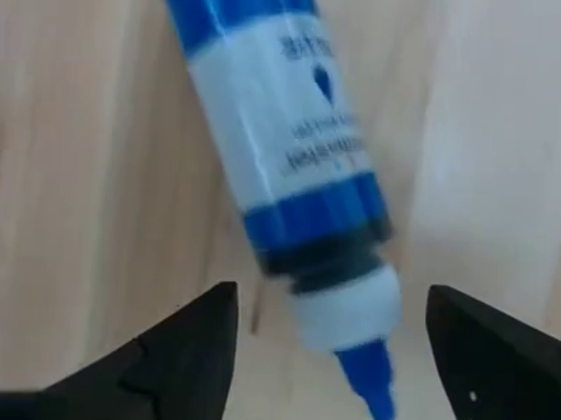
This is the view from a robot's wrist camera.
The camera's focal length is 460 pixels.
- physical length of the white cap (cm): 2.4
- depth reading for the blue food-colour bottle (cm): 9.3
- the white cap width (cm): 1.4
